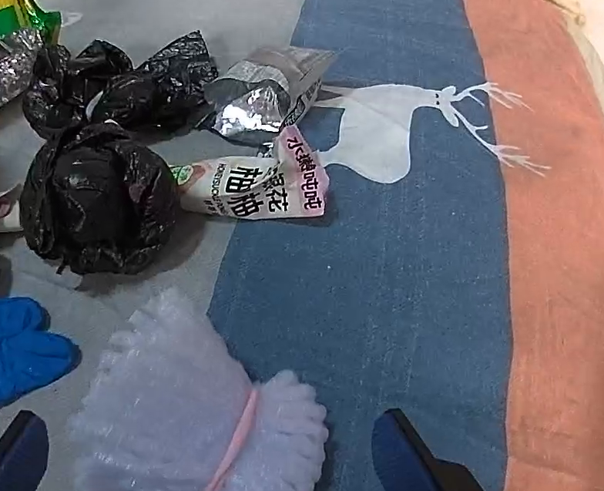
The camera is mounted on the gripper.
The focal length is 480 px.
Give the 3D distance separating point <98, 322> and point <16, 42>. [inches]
8.5 inches

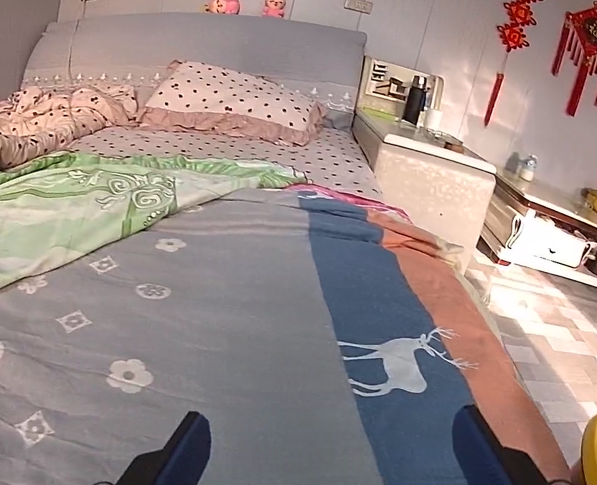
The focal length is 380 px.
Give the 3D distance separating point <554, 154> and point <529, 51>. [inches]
31.2 inches

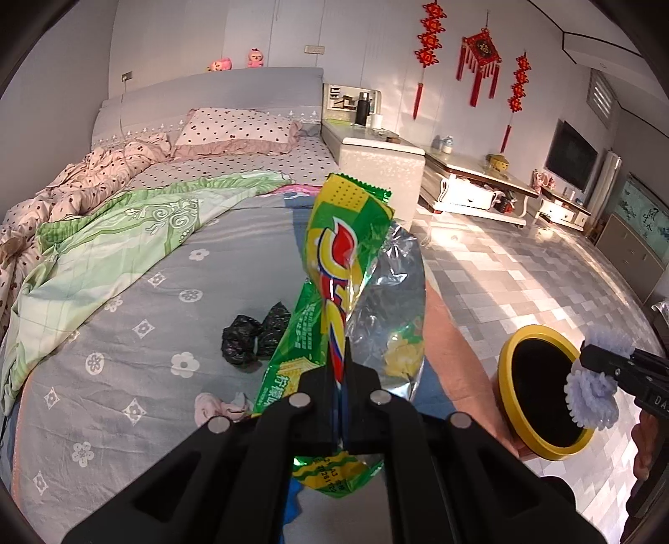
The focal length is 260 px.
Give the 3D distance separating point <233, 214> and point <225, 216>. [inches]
0.8 inches

